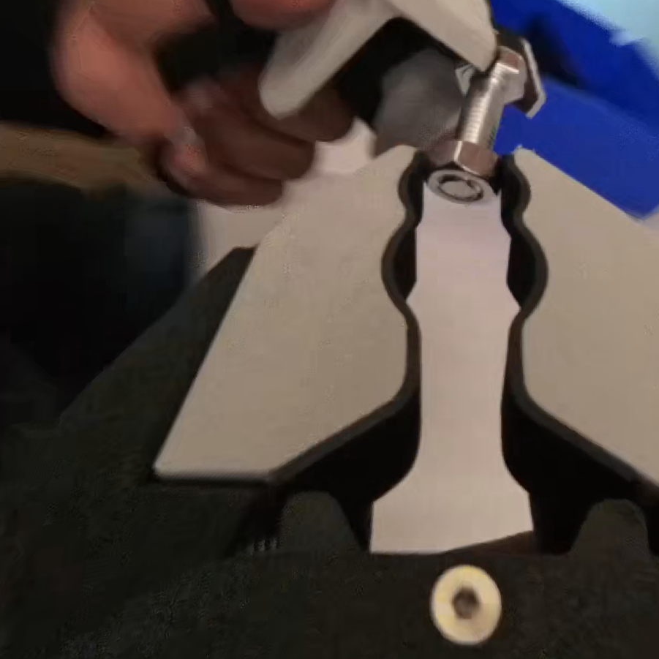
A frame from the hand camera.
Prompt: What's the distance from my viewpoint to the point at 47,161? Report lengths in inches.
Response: 19.6

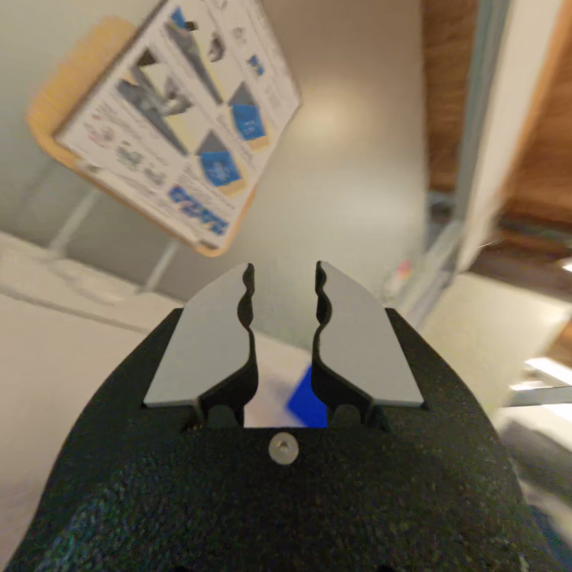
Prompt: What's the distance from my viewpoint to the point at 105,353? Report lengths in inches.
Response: 10.6

